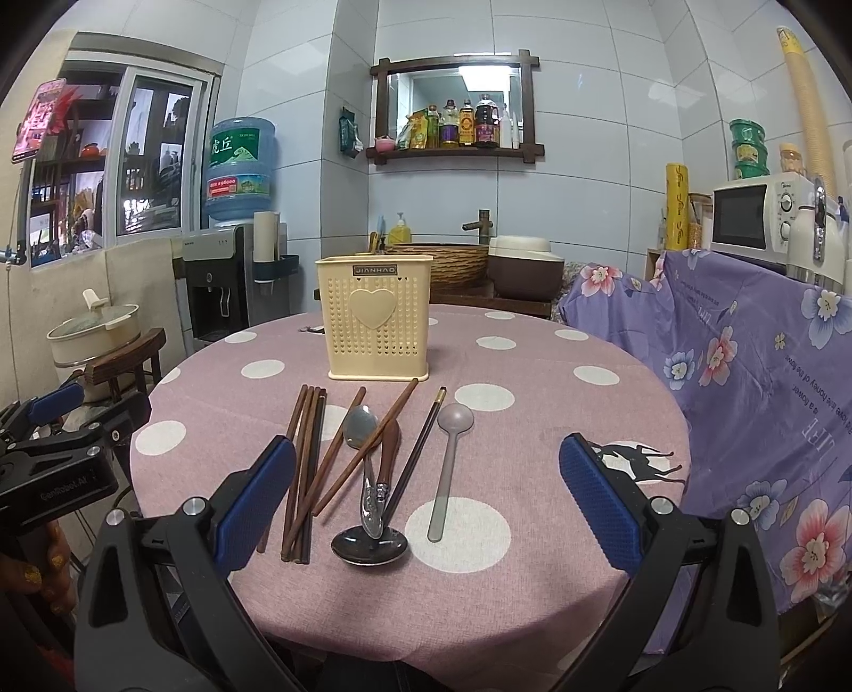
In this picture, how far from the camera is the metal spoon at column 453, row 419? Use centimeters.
The camera is 31.6 cm from the metal spoon at column 453, row 419.
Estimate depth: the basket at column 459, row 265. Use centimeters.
Somewhere near 102.6 cm.
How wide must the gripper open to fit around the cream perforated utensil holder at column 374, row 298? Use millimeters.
131 mm wide.
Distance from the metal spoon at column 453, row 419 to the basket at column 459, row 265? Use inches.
Best guess: 30.9 in.
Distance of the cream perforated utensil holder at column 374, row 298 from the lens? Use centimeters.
Roughly 38.6 cm from the viewpoint.
